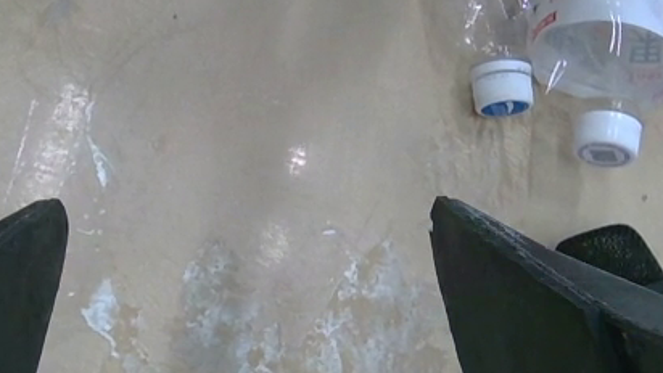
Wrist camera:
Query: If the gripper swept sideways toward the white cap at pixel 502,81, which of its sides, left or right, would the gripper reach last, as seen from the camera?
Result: right
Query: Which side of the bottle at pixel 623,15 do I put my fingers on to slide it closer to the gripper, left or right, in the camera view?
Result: right
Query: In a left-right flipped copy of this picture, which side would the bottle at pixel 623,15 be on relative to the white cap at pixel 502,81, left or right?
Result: left
